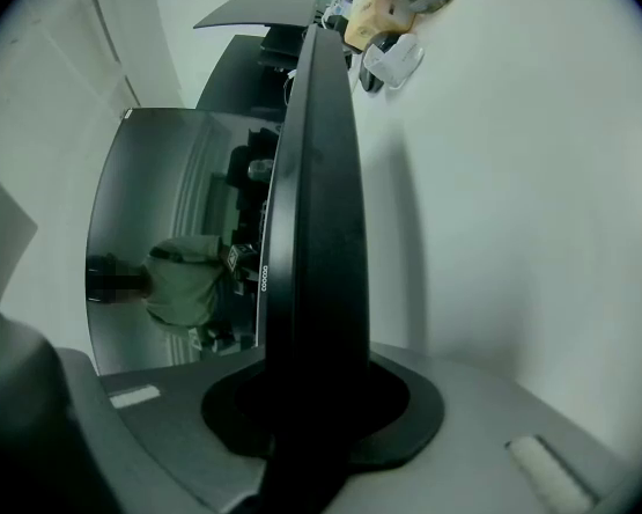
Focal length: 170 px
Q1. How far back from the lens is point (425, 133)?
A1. around 120 mm

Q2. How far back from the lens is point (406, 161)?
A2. around 145 mm

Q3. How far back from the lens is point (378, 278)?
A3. around 181 mm

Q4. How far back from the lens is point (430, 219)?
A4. around 121 mm

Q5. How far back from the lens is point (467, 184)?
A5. around 90 mm

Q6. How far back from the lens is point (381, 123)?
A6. around 179 mm

